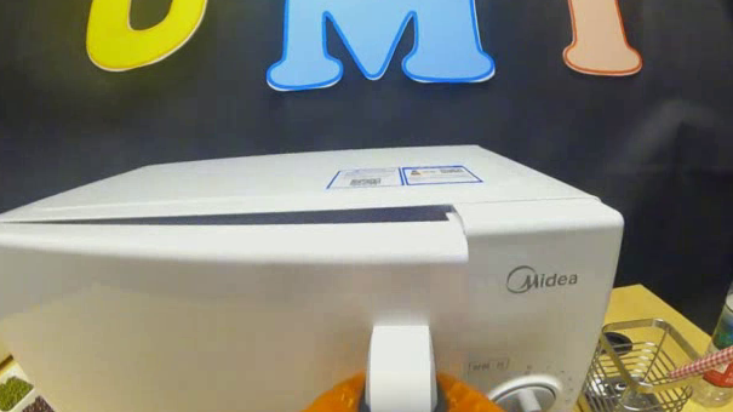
how far the spot at pixel (394, 278) from the spot at pixel (106, 359)
(Unit: mm) Roughly is fine. Digits only.
=> 151
Is the distance from the camera to the spot at pixel (394, 278) greater than the distance to the spot at pixel (491, 129)? (Y/N)
=> N.
What depth does the camera see the spot at pixel (155, 162) at, in mm? Roughly is fine. Digits only.
=> 566
Could you check if the spot at pixel (201, 98) is closer to the camera than 300 mm? (Y/N)
=> N.
What's the camera's distance to the spot at pixel (507, 336), in mm? Roughly is fine. Digits only.
=> 131
Where along the depth axis is the spot at pixel (96, 388), counting from the camera, in mm? Roughly is fine. Digits only.
=> 160
Guess how far the spot at pixel (106, 359) is from the lens. (Unit: mm) Roughly is fine. Digits only.
=> 148
what is distance between the spot at pixel (491, 129) and the spot at pixel (201, 98)
(Unit: mm) Roughly is fine. Digits only.
=> 434
